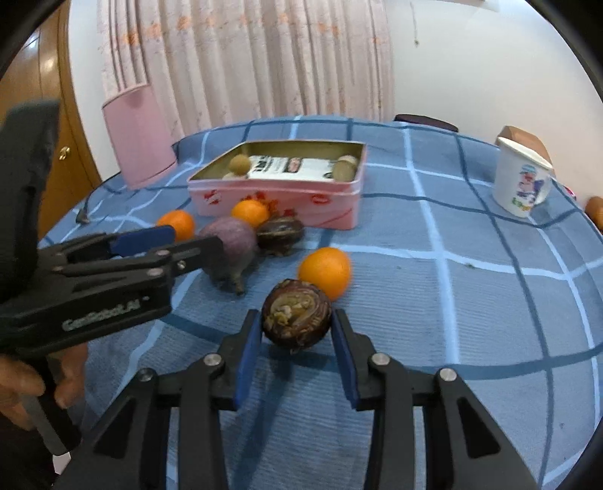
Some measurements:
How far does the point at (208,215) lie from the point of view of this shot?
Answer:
26.4 cm
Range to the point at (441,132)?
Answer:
31.1 cm
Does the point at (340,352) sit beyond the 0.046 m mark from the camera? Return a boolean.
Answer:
true
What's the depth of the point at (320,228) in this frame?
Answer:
22.2 cm
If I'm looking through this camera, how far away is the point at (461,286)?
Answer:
14.8 cm
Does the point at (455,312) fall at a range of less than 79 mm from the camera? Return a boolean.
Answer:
false
